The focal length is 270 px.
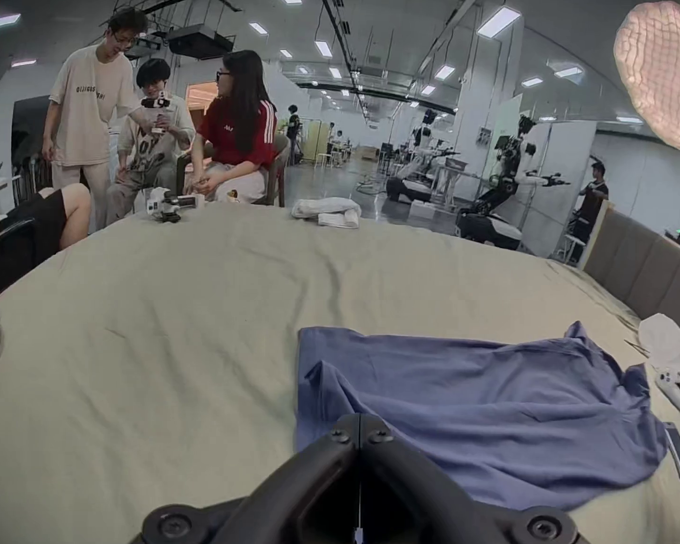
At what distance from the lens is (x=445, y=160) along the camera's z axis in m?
3.762

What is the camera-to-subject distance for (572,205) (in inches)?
79.99

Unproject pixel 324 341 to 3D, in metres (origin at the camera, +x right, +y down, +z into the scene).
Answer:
(-0.022, 0.093, 0.351)

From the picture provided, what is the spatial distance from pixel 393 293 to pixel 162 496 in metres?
0.468

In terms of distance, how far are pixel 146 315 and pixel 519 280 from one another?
89.3cm

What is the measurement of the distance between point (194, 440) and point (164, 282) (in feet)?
1.088

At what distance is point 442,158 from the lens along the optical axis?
377.7 cm

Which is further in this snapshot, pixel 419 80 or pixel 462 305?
pixel 419 80

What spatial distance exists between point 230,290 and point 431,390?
35.1 centimetres

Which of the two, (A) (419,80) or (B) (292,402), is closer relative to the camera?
(B) (292,402)

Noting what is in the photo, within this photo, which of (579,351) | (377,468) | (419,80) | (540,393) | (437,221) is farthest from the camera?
(419,80)

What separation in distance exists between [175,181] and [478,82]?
20.264 feet

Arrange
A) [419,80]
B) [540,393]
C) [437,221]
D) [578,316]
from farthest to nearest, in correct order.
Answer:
[419,80] → [437,221] → [578,316] → [540,393]

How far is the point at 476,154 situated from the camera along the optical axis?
497.4 cm

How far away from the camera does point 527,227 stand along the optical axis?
116.36 inches

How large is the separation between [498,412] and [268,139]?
1.393 metres

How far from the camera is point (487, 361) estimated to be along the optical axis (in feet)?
1.125

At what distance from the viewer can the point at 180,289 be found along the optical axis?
420 mm

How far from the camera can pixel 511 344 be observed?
15.64 inches

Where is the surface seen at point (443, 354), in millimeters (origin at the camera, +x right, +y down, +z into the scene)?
(150, 118, 354)

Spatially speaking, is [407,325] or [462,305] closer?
[407,325]

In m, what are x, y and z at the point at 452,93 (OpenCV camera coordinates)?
(2.772, -4.730, 5.585)

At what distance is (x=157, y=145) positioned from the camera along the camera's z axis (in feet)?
4.209
